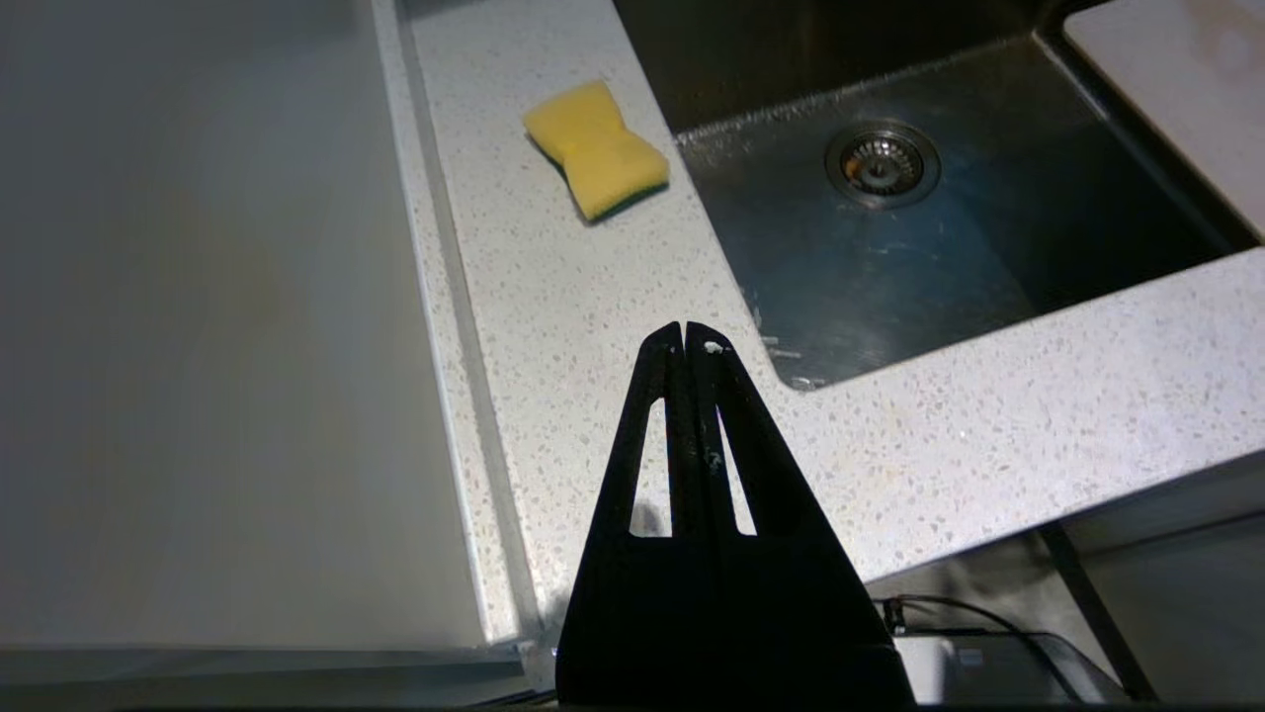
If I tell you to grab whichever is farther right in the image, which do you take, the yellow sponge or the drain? the drain
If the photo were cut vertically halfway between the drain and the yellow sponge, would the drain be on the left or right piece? right
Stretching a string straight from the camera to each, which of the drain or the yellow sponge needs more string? the drain
